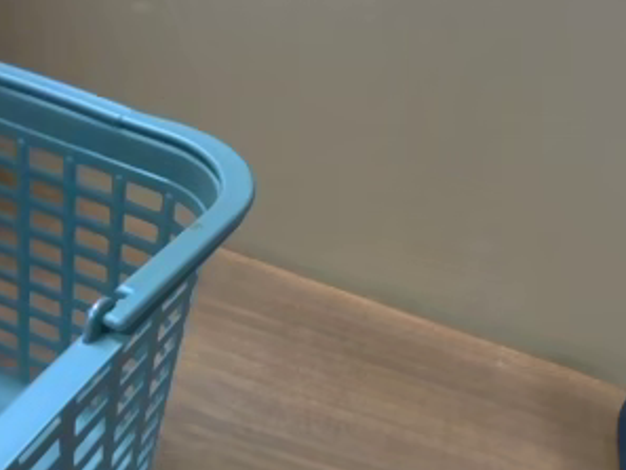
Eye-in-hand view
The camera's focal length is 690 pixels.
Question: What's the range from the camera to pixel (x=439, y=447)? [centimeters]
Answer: 61.4 cm.

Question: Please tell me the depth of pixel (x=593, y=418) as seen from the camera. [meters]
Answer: 0.681 m.

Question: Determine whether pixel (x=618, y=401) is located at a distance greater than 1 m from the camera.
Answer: No.

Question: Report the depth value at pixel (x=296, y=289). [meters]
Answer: 0.776 m.

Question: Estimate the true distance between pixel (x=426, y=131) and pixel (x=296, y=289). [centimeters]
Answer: 23.1 cm.

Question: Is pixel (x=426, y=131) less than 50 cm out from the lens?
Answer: No.

